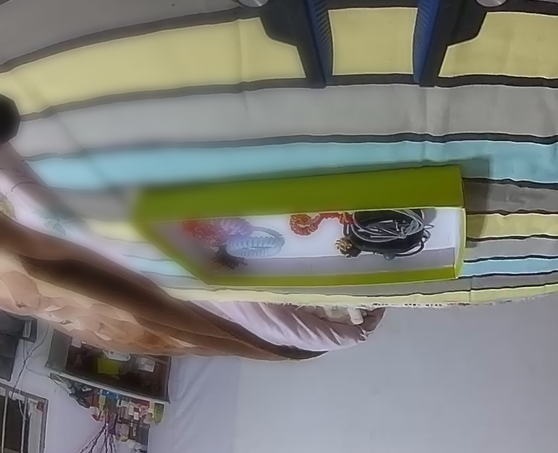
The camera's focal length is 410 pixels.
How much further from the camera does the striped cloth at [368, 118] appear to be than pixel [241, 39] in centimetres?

about 4.0 cm

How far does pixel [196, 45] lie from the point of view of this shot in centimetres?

about 21.2 cm

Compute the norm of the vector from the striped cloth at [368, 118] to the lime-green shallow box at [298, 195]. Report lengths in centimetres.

about 8.1 cm

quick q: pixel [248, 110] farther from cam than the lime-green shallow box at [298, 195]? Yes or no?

no

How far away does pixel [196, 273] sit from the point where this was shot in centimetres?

about 45.0 cm

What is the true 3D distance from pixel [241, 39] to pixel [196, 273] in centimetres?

about 29.7 cm

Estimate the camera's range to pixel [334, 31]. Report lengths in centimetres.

about 19.0 cm

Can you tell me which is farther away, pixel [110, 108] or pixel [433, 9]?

pixel [110, 108]

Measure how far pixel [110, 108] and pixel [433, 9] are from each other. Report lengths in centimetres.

about 25.3 cm

